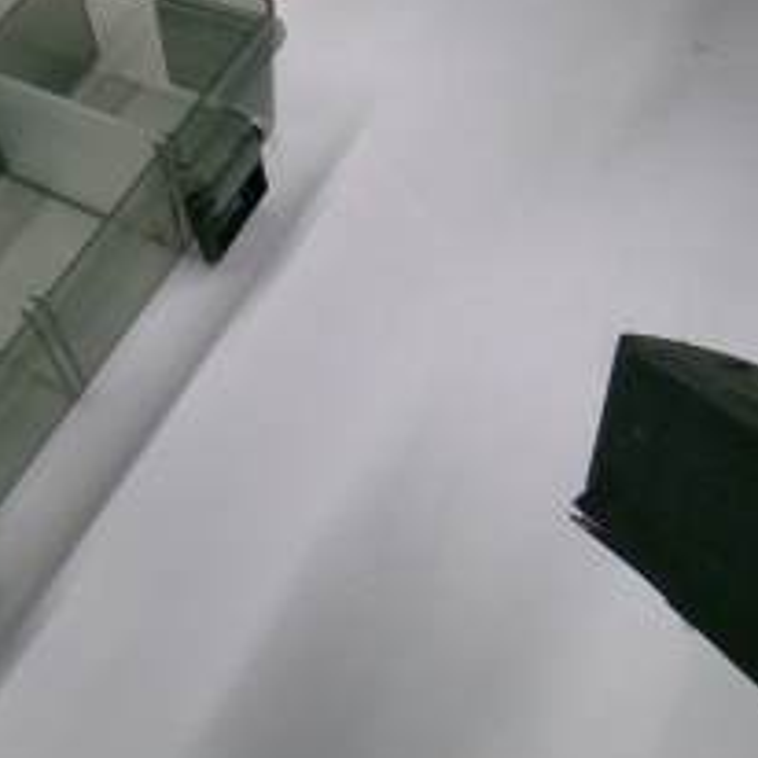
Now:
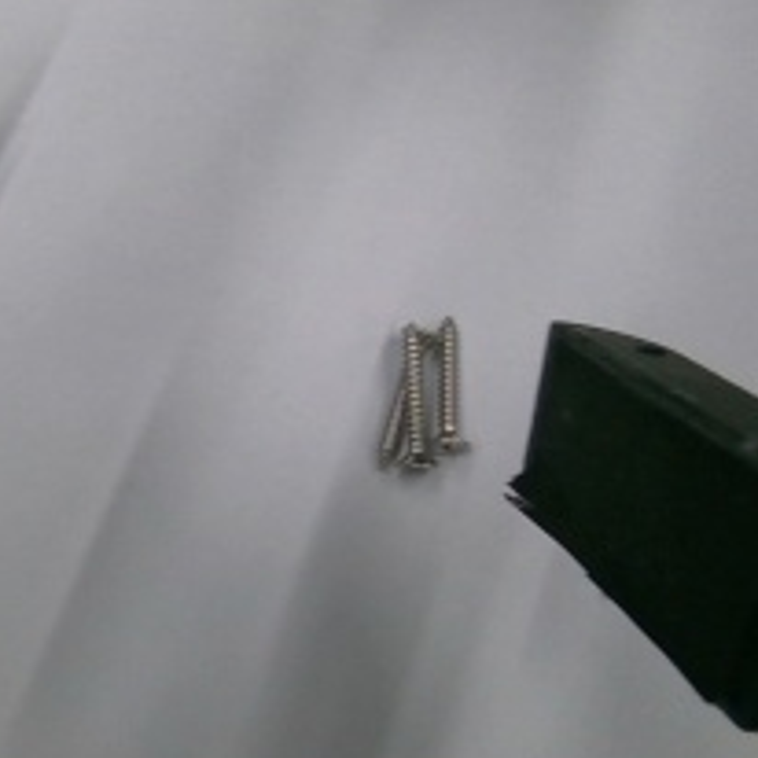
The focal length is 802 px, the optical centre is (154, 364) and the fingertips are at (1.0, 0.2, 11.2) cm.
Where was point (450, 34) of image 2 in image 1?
[683, 144]
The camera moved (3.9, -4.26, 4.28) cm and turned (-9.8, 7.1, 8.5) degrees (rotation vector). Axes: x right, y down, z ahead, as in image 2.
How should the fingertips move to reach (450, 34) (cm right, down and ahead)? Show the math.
Same point in image 1: (683, 144)
Lens distortion: small
Corrected for the turn = (683, 144) rotated by (9.8, -7.1, -8.5) degrees = (534, -61)
Shift in y = -61 − 34 = -95 px
Pixels from centre = -61 − 364 = -425 px
Depth = (focal length × move down − pixels from centre × move ahead) / shift = (802 × (-4.26) − (-425) × 4.28) / (-95) = (-3416.52 − (-1819)) / (-95) = -1597.52 / (-95) = 16.8 cm
Right of the camera = (x − centre x) × depth / focal length = (450 − 154) × 16.8 / 802 = 6.2 cm
Down from the camera = (y − centre y) × depth / focal length = (34 − 364) × 16.8 / 802 = -6.9 cm
Offset = (right, down, depth) − fingertips = (6.2, -6.9, 16.8) − (1.0, 0.2, 11.2) = (5.2, -7.1, 5.6) cm
Between the fingers? no
